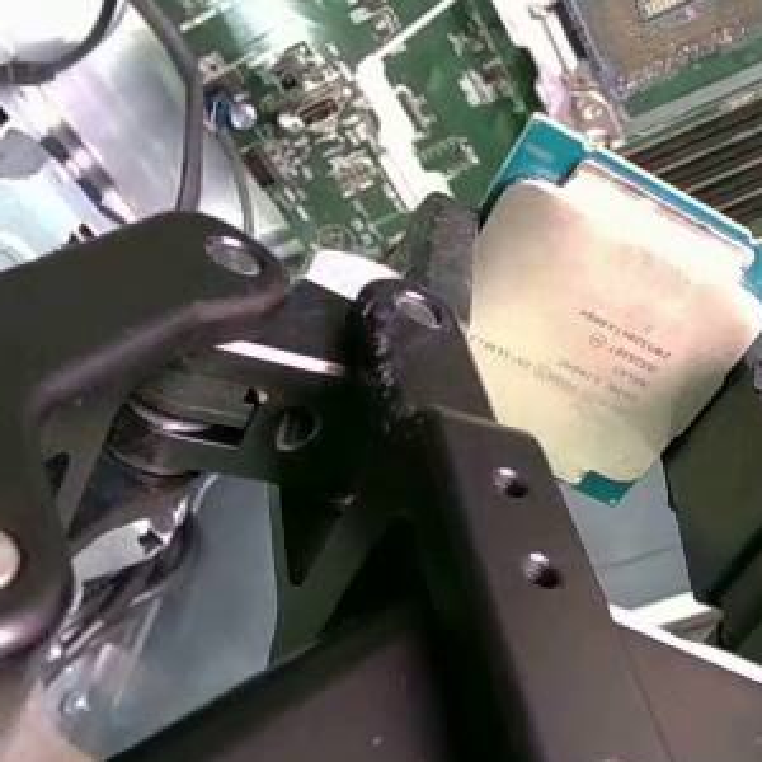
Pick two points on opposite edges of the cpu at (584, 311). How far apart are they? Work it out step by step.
Physical size ~ 4.1 cm
Endpoints: (476, 247), (714, 389)
Apparent size = sqrt((714 - 476)**2 + (389 - 247)**2) = 277 px
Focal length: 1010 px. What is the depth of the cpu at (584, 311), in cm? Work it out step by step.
Depth = focal length * physical size / apparent size = 1010 * 4.1 / 277 = 14.9 cm
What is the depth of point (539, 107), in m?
0.312
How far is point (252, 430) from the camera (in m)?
0.108
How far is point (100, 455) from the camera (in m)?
0.102
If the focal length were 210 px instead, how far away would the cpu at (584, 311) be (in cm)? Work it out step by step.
Depth = focal length * physical size / apparent size = 210 * 4.1 / 277 = 3.1 cm
